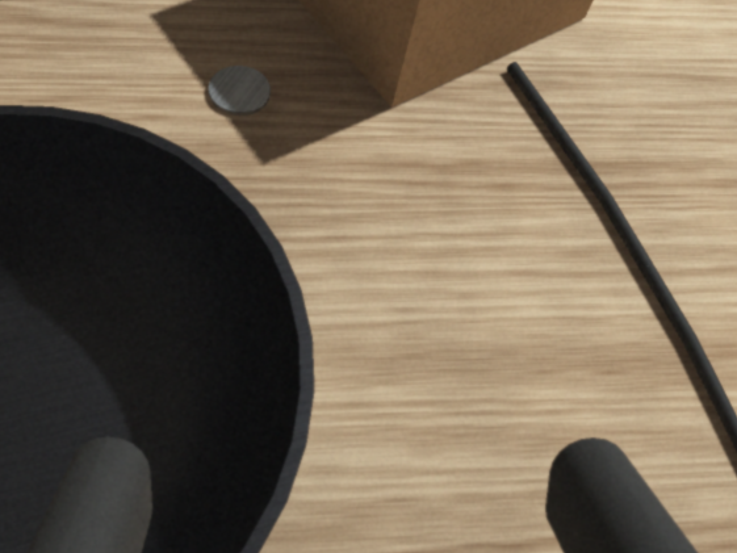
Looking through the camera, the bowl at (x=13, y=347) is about 20.8 centimeters away.
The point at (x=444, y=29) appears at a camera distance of 25.5 centimeters.
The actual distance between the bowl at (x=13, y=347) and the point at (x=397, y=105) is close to 14.4 centimeters.
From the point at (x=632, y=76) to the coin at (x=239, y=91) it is 14.0 centimeters.
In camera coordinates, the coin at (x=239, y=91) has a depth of 26.5 centimeters.
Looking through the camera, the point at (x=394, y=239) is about 24.8 centimeters away.
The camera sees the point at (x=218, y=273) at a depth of 20.4 centimeters.
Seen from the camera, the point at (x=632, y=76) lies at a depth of 29.7 centimeters.
